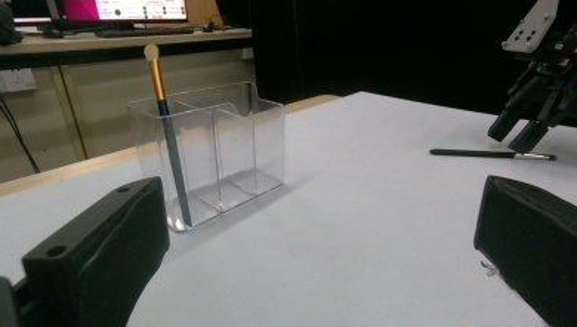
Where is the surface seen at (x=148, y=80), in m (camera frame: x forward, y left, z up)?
(1.518, 0.662, 0.392)

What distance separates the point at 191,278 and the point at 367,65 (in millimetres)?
1350

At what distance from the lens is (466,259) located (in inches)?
9.43

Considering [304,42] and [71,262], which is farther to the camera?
[304,42]

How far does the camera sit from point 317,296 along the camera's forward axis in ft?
0.68

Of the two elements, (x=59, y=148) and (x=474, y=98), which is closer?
(x=474, y=98)

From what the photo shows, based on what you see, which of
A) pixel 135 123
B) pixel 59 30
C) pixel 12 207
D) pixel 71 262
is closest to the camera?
pixel 71 262

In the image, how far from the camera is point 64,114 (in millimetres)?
1275

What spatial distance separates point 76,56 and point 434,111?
973 millimetres

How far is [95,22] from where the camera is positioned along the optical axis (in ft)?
5.08

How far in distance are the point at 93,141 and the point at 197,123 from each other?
1404 millimetres

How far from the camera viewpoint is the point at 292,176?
36.2cm

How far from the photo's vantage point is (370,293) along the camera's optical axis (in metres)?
0.21

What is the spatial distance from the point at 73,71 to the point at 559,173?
1531 mm

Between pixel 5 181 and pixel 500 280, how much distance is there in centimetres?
152.6

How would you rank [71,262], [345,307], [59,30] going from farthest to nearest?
[59,30]
[345,307]
[71,262]

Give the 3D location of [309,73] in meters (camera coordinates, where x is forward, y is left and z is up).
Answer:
(1.639, -0.109, 0.460)

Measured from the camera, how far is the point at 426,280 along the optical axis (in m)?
0.22

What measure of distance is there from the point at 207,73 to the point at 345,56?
761 millimetres

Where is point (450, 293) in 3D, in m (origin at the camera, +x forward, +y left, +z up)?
(0.210, -0.108, -0.086)

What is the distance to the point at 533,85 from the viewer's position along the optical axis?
15.87 inches

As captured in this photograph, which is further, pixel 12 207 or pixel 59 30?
pixel 59 30

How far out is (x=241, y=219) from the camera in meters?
0.29
